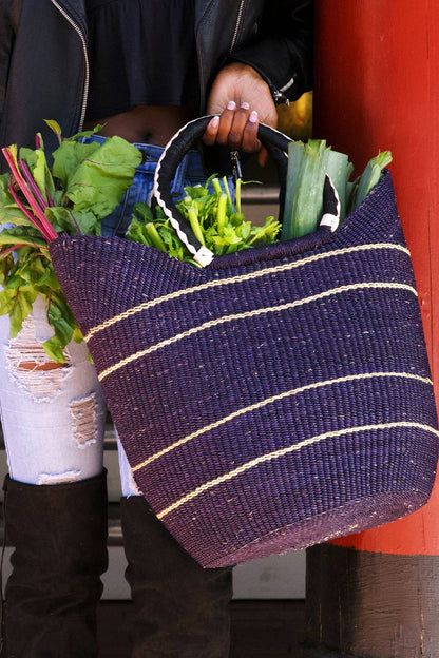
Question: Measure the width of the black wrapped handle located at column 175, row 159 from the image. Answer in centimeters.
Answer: My estimate is 20.0 centimeters.

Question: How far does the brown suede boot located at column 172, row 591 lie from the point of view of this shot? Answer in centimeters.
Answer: It's roughly 178.2 centimeters from the lens.

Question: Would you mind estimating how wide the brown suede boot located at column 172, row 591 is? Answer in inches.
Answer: Somewhere near 6.1 inches.

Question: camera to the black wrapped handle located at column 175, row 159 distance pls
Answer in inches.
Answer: The depth is 67.8 inches.

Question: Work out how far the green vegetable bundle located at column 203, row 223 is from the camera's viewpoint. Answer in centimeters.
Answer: Around 167.8 centimeters.

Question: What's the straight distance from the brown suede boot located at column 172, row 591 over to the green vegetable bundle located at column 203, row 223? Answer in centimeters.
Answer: Estimated: 56.0 centimeters.

